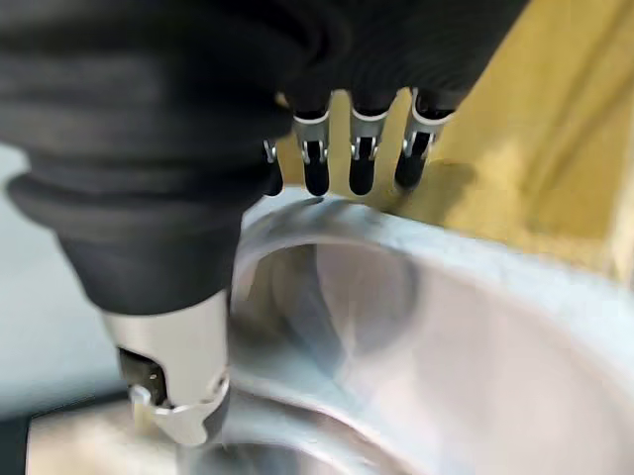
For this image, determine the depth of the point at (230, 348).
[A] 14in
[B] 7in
B
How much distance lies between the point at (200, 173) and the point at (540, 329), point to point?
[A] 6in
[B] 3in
A
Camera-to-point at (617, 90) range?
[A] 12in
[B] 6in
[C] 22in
B
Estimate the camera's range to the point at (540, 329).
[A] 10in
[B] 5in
B
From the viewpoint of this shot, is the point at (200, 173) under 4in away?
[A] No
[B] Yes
B
